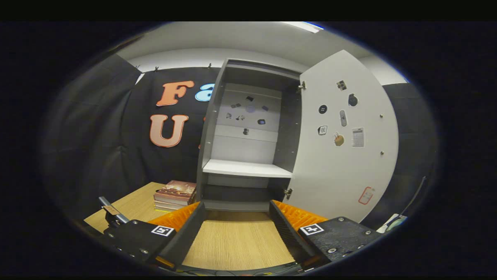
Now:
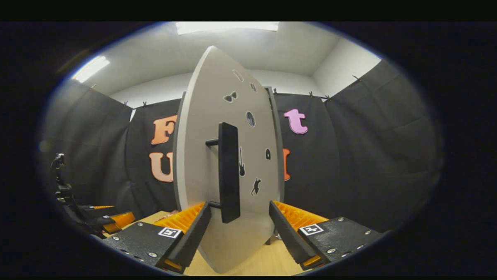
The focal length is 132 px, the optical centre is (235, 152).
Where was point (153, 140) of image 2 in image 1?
[158, 102]
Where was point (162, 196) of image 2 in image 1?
[155, 165]
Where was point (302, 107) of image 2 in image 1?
hidden
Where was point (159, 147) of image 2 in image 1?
[164, 109]
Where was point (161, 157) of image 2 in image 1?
[164, 119]
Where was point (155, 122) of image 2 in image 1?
[165, 85]
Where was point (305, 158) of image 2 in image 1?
hidden
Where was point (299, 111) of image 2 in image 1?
hidden
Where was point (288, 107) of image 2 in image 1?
hidden
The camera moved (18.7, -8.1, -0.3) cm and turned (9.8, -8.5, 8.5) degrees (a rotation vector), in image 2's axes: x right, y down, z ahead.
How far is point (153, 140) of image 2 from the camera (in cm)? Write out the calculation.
Match in image 1: (158, 102)
Lens distortion: too large to triangulate
Depth: about 96.0 cm
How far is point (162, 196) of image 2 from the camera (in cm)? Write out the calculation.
Match in image 1: (155, 165)
Lens distortion: too large to triangulate
Depth: about 96.8 cm
